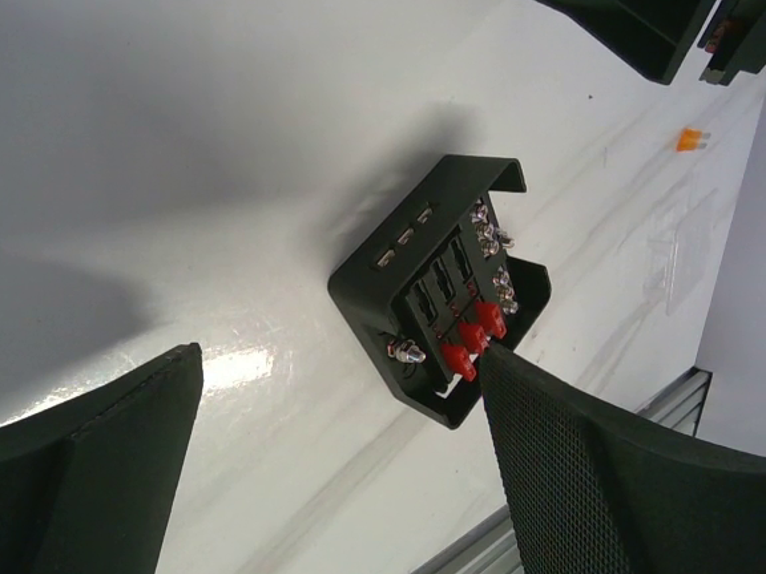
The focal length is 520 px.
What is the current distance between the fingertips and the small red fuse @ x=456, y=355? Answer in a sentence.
The fingertips are 8.2 cm from the small red fuse @ x=456, y=355.
